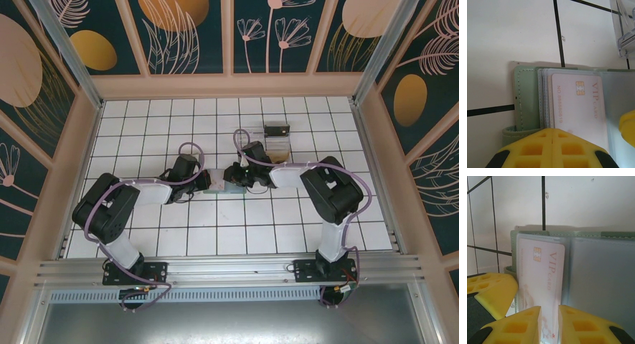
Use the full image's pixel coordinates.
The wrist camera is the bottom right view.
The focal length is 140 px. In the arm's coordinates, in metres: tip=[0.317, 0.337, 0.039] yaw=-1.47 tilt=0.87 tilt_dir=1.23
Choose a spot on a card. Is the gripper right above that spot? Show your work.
Card: pixel (543, 270)
Spot straight below the gripper: (566, 304)
Error right in the image: about -0.019 m
Error up in the image: about 0.024 m
Image right, in the arm's axes = (cos(yaw), sin(yaw)) = (cos(-1.47), sin(-1.47)) = (0.101, -0.995)
Image up, in the arm's axes = (-sin(yaw), cos(yaw)) = (0.995, 0.101)
Move = error right * image right + error up * image up = -0.019 * (0.101, -0.995) + 0.024 * (0.995, 0.101) = (0.022, 0.021) m
Goal = tip + move = (0.317, 0.337) + (0.022, 0.021) = (0.339, 0.358) m
Length of the move = sqrt(0.022^2 + 0.021^2) = 0.030 m
Lined up (within 0.02 m)? 0.030 >= 0.02, so no
